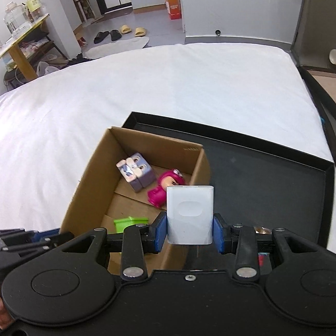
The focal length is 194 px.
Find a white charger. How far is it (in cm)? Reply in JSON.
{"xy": [189, 214], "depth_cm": 12.7}
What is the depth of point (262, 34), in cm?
119.9
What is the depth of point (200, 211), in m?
0.127
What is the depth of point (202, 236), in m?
0.126
